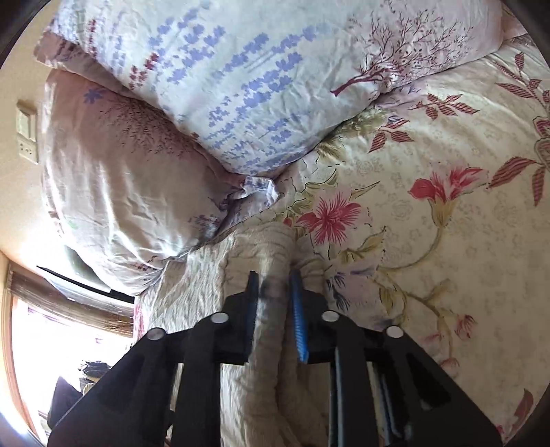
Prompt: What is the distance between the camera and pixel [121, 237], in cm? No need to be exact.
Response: 23cm

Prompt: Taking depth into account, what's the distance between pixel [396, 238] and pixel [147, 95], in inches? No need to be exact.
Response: 9in

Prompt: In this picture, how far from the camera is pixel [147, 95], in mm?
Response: 142mm

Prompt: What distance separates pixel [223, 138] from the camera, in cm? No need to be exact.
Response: 18cm

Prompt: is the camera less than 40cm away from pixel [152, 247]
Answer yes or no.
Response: yes

